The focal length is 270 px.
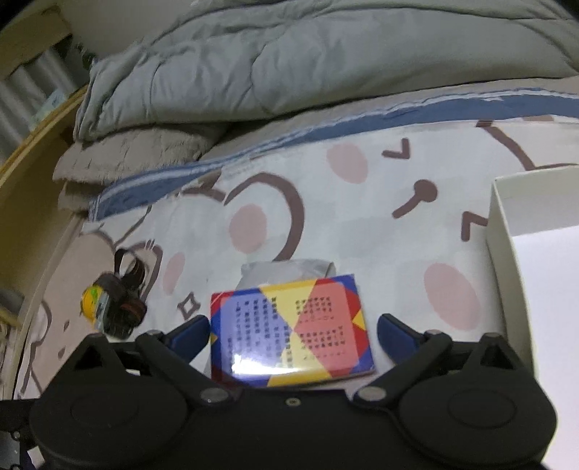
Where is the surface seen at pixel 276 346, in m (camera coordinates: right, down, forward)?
(-0.010, 0.052, 0.138)

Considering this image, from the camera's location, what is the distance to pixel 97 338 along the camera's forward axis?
71 millimetres

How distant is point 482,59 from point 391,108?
0.596 ft

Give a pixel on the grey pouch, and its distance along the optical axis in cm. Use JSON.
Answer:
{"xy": [288, 269], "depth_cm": 19.3}

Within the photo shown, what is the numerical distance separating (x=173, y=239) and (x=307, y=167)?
6.97 inches

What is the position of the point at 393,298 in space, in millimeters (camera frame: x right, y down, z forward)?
(60, 30, 156)

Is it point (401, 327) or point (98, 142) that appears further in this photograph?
point (98, 142)

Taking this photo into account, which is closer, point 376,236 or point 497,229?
point 497,229

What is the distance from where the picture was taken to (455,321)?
0.13 m

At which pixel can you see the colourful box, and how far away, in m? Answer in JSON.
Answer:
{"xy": [291, 333], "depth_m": 0.142}

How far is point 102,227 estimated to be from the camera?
407mm

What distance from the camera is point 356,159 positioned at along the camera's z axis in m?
0.21

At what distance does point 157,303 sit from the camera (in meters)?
0.26

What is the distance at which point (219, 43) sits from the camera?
38.1 centimetres

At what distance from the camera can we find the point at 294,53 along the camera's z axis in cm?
33.1

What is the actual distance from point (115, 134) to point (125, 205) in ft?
0.53

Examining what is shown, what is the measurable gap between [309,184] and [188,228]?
0.15 meters

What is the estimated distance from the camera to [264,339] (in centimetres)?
14.1

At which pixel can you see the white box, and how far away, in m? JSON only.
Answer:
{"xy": [503, 260], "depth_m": 0.108}

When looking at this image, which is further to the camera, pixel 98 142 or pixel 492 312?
pixel 98 142
